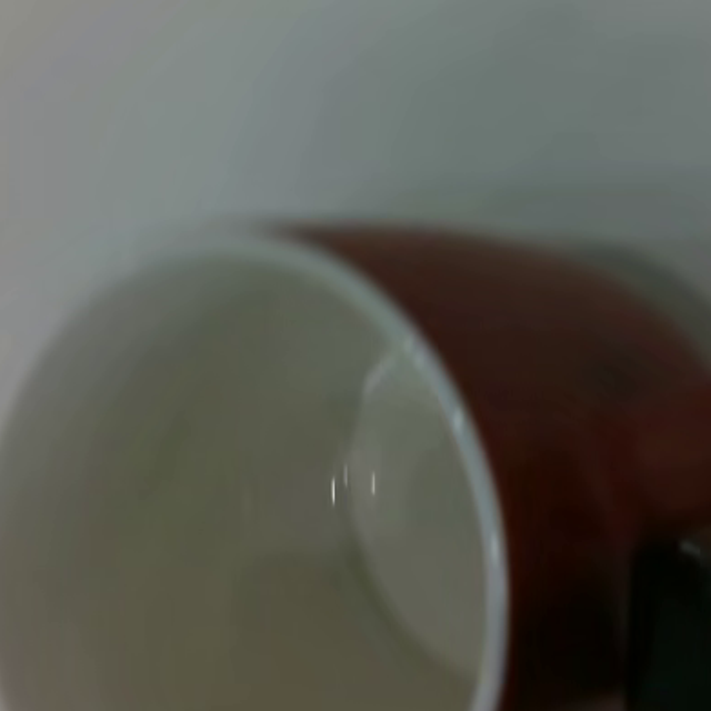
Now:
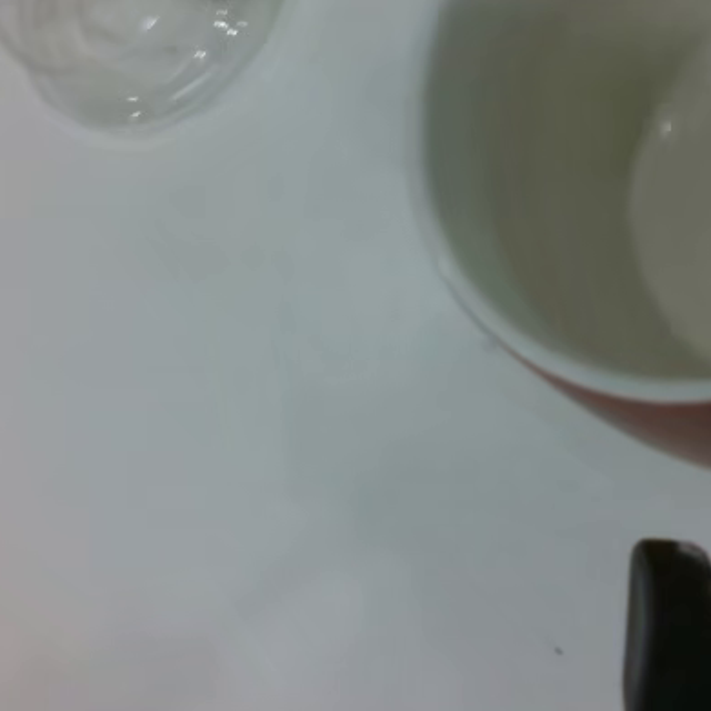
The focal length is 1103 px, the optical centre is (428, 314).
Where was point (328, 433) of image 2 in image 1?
out of view
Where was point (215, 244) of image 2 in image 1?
out of view
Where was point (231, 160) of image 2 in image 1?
out of view
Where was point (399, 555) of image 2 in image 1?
out of view
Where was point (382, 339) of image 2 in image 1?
out of view
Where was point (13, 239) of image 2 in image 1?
out of view
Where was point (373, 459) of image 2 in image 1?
out of view
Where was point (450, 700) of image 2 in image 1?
out of view
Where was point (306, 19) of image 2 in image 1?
out of view
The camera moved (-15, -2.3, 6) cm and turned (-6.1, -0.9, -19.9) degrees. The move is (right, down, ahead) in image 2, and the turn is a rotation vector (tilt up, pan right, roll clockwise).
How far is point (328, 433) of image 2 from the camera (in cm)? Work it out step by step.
In image 1: out of view, so can't triangulate
Depth ≈ 21.1 cm
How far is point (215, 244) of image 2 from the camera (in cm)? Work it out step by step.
In image 1: out of view, so can't triangulate
Depth ≈ 23.1 cm
